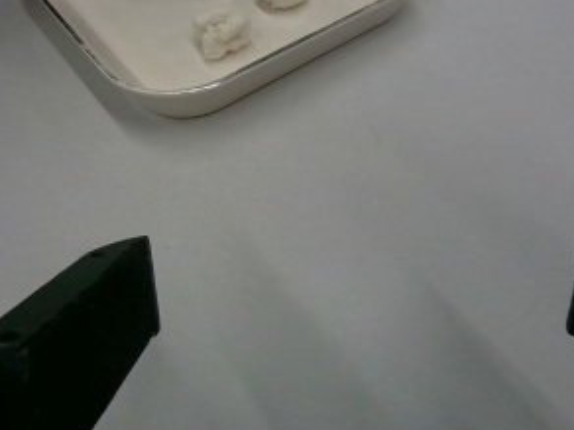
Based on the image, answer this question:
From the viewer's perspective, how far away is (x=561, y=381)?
11.1 centimetres

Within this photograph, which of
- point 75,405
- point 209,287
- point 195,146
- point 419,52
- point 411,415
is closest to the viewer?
point 75,405

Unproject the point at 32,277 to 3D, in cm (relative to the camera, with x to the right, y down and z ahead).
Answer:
(-7.5, 1.9, 13.3)

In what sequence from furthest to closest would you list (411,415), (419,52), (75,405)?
(419,52), (411,415), (75,405)

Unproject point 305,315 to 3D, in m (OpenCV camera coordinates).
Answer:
(0.006, 0.029, 0.124)

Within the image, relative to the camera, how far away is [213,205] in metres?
0.145

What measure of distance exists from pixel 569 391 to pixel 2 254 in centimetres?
17.0

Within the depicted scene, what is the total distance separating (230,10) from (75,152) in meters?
0.096

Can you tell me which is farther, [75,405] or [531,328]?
[531,328]

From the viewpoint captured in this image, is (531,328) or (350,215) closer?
(531,328)

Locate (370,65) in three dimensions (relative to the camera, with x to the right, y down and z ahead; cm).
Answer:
(3.6, -6.4, 18.2)

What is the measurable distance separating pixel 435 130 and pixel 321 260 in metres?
0.072

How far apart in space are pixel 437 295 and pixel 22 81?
17.8 cm

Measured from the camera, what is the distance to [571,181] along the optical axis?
0.147 metres

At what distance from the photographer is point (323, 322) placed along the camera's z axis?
0.402ft

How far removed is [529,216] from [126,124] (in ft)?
0.490

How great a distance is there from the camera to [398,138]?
0.525ft

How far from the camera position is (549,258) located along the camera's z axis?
0.131 metres

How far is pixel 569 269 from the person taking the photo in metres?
0.129

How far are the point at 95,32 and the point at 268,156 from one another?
10.3 cm

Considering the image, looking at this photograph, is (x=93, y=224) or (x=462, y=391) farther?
(x=93, y=224)

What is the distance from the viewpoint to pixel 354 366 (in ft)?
0.379

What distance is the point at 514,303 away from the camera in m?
0.124
